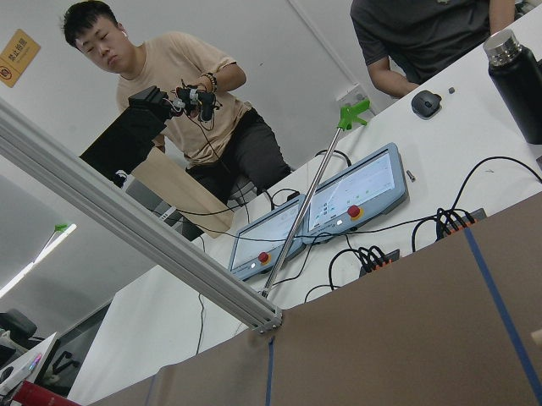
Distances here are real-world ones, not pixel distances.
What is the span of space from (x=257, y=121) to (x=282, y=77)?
81.3 centimetres

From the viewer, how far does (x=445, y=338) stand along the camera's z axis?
0.52m

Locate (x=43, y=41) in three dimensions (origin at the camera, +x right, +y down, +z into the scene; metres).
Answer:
(-1.380, -0.973, 2.357)

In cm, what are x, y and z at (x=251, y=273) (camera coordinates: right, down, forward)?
(-5.9, 20.2, 110.0)

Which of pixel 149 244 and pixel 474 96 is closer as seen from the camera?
pixel 149 244

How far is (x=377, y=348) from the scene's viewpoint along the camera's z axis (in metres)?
0.58

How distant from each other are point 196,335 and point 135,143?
2.083 feet

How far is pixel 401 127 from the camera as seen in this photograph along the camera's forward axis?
3.600ft

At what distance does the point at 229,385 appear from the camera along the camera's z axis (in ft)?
2.48

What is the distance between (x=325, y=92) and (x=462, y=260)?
203.9cm

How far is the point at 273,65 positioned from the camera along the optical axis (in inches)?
93.40

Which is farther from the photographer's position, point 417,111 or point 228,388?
point 417,111

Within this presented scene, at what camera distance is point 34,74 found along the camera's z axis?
2.49 m

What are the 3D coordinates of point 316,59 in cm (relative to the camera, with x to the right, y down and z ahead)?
(26.4, -85.0, 233.9)

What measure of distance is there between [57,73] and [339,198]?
225.6 centimetres

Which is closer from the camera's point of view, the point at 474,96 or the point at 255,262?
the point at 474,96

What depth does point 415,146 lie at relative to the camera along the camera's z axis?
99.8cm

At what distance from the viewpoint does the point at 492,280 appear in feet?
1.72

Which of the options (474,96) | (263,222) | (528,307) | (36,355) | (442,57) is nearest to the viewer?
(528,307)

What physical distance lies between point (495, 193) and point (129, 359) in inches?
48.72

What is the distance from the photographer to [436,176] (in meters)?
0.88

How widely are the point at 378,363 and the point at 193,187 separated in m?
1.00

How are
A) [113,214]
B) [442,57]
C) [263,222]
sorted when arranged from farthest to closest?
[442,57] > [263,222] > [113,214]
